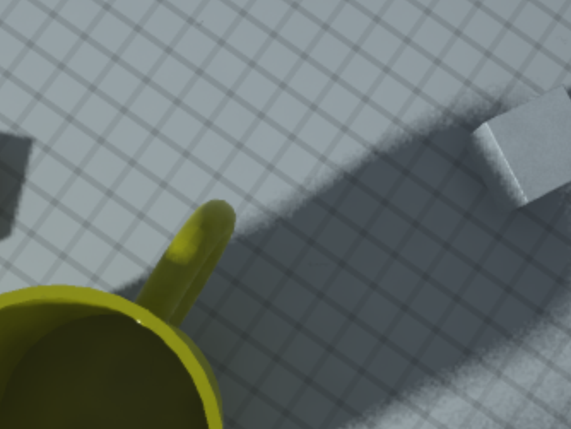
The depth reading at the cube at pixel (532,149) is 31.4 centimeters.
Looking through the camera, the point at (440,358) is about 33.3 centimeters away.
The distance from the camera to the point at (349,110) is 34.2 centimeters.
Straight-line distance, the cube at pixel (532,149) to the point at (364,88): 6.4 centimeters.
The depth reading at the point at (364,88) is 34.4 centimeters.
